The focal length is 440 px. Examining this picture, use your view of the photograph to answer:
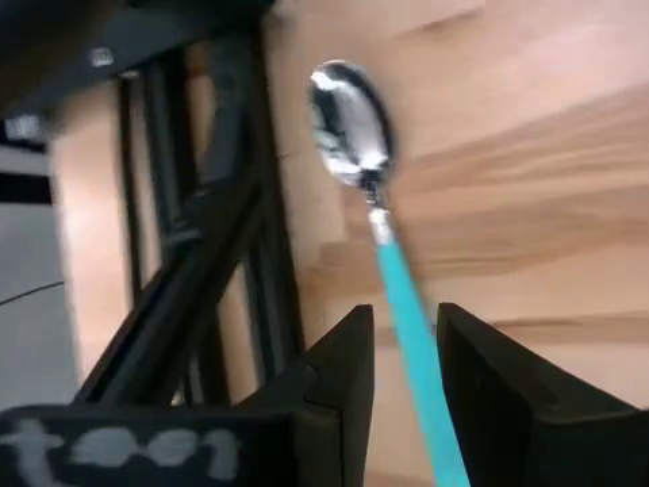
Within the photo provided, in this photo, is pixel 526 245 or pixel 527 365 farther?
pixel 526 245

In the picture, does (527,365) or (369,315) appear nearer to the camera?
(527,365)

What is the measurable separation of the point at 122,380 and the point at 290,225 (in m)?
0.110

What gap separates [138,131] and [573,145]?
261mm

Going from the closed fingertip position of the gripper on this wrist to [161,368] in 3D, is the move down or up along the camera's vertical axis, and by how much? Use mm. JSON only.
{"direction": "down", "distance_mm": 29}

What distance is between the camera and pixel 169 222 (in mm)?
270

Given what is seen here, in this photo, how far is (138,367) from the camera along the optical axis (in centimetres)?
17.5

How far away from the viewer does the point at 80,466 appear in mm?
38

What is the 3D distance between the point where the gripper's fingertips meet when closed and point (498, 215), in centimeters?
10.1

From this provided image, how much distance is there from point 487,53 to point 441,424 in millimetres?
168

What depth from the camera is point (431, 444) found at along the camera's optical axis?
0.652 ft

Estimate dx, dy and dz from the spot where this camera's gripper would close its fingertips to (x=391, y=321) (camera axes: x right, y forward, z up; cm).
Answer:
(1.2, 10.5, -1.8)

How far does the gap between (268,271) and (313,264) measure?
0.078ft

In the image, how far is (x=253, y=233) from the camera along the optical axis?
227 millimetres

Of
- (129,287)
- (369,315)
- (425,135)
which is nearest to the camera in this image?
(369,315)

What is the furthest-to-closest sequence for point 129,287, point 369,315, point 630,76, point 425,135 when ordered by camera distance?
point 129,287 > point 425,135 > point 630,76 > point 369,315

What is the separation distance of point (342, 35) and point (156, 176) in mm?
139

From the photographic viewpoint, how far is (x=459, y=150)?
194 mm

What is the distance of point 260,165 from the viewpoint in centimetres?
23.2

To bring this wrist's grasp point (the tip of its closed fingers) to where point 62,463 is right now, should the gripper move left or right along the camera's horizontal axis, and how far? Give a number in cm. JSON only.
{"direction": "left", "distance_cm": 4.3}

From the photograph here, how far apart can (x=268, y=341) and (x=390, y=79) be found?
5.68 inches

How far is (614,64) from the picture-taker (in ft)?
0.532

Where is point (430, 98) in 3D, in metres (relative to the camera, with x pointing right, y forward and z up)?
(0.050, 0.201, 0.068)

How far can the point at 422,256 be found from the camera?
0.205 meters

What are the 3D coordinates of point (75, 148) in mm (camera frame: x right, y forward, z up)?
(-187, 350, 72)

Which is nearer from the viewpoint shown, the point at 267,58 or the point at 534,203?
the point at 534,203

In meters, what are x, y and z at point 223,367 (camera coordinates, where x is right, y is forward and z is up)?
(-0.059, 0.268, -0.074)
